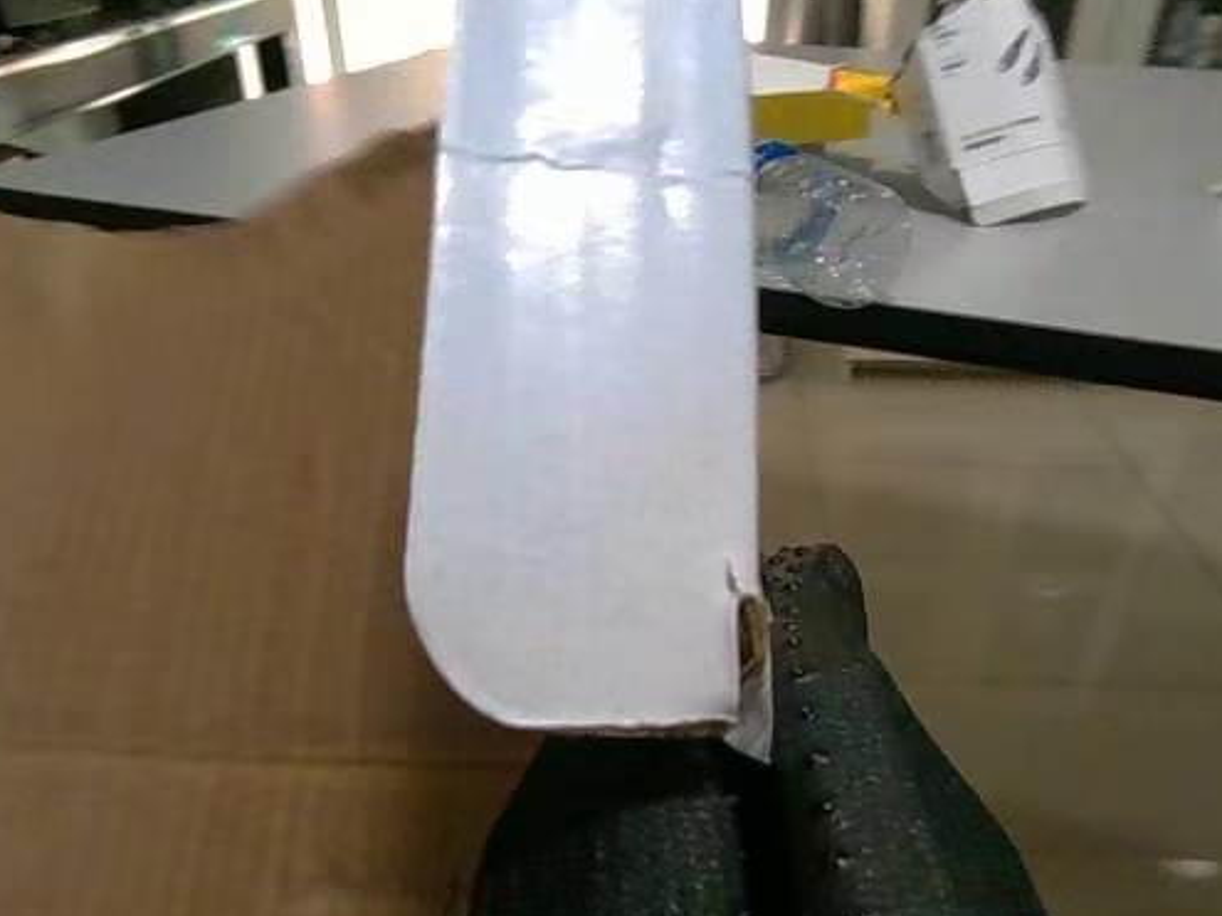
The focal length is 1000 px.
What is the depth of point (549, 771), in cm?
6.6
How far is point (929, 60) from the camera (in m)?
0.459
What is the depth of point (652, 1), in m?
0.084
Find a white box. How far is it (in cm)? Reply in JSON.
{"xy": [993, 119], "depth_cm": 46.3}
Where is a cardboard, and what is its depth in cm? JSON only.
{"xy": [181, 798], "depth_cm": 12.7}
